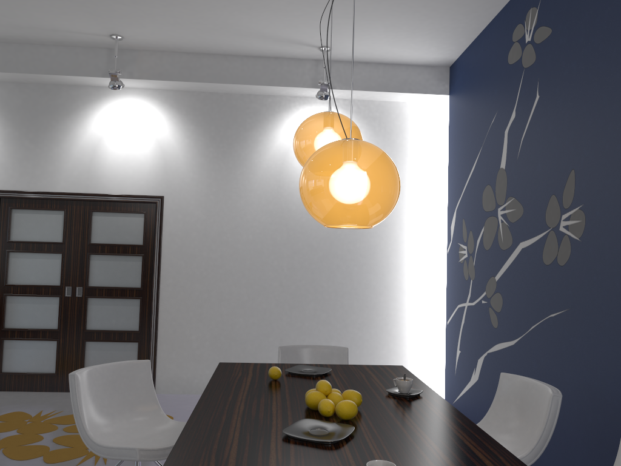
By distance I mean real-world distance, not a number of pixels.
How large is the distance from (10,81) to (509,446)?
5718mm

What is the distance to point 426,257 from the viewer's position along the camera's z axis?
5.84 m

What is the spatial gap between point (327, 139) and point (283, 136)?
131 inches

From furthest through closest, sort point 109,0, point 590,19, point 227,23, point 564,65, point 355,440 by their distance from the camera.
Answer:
point 227,23, point 109,0, point 564,65, point 590,19, point 355,440

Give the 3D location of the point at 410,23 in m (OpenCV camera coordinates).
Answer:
(0.87, -1.82, 4.67)

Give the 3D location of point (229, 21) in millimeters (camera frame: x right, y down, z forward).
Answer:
(-713, -1862, 4739)

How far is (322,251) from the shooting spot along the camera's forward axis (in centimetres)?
577

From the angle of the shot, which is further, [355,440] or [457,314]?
[457,314]

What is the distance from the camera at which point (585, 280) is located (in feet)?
10.1

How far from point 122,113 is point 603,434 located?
5120 mm

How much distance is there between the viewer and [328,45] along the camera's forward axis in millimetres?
5200

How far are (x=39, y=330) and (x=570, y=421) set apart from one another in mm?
4936

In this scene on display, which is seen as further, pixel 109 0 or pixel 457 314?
pixel 457 314

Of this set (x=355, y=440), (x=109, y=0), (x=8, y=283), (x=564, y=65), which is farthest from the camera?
(x=8, y=283)

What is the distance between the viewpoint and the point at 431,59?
546 centimetres

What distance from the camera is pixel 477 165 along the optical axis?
4.78m

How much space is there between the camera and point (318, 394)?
223cm

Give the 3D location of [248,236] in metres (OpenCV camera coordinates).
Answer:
(-0.66, 0.04, 5.72)

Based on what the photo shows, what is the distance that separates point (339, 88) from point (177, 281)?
2631 mm

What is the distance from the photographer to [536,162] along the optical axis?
3697 mm

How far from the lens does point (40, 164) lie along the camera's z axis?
18.4 feet

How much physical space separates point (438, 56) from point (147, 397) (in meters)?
4.18

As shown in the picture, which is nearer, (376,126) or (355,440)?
(355,440)
